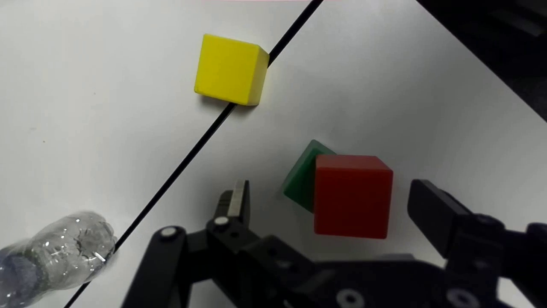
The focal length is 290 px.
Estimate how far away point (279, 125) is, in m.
0.295
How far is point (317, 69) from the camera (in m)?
0.279
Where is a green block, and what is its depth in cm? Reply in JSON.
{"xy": [299, 184], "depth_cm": 25.3}
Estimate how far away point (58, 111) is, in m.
0.329
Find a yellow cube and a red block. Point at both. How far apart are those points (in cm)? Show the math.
Yellow cube: pixel (232, 66), depth: about 24.1 cm
Red block: pixel (354, 178), depth: about 19.5 cm
Gap in the image plane: about 12.3 cm
Depth gap = 24.1 - 19.5 = 4.6 cm
Distance = sqrt(gap in the image plane^2 + depth gap^2) = sqrt(12.3^2 + 4.6^2) = 13.1 cm
